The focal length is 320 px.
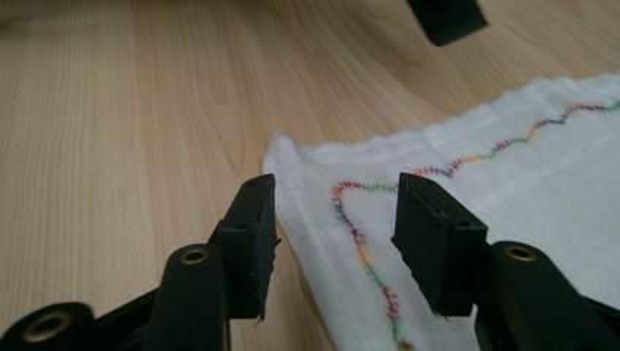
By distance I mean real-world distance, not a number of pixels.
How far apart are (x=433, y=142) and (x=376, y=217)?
59 millimetres

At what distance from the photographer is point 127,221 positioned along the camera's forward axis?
5.53 inches

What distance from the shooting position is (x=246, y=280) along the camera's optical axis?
7.0cm

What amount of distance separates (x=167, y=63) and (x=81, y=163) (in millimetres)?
78

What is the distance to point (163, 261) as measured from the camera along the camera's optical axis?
133 mm

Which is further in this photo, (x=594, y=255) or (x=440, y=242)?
(x=594, y=255)

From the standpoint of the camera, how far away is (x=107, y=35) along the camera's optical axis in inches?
7.99

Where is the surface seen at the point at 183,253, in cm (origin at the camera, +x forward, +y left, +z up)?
(6.7, 2.7, -1.7)

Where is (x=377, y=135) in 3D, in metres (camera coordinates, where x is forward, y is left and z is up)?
(0.176, -0.038, 0.022)

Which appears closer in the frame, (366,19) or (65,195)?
(65,195)

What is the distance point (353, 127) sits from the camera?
17.8 cm

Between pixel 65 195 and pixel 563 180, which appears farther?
pixel 563 180

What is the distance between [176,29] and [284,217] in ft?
0.504

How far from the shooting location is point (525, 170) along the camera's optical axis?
0.561ft

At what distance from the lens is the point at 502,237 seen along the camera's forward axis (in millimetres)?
145

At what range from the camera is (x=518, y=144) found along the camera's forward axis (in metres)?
0.180

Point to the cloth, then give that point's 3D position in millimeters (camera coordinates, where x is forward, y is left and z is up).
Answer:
(512, 189), at (164, -105, -7)

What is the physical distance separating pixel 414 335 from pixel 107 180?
152 millimetres
